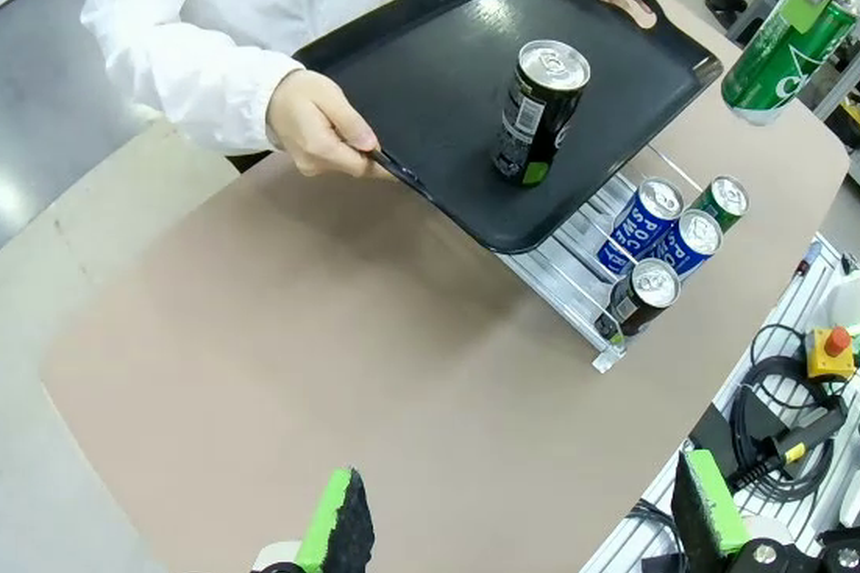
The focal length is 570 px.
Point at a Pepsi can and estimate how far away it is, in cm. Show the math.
Location: (653, 208)
Edge pixels: (622, 210), (654, 240)
Apparent span = sqrt((654 - 622)^2 + (240 - 210)^2) = 44 px
Physical span ≈ 4.6 cm
Distance from the camera = focal length * physical span / apparent span = 570 * 4.6 / 44 = 59.6 cm
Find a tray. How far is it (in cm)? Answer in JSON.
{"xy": [423, 64], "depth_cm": 56.5}
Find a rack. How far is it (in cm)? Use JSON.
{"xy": [565, 272], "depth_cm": 65.6}
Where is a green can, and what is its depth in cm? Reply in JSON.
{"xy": [801, 33], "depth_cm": 30.0}
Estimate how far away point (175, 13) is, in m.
0.507
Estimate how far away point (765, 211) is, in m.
0.760
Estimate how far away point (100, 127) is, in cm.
161.6
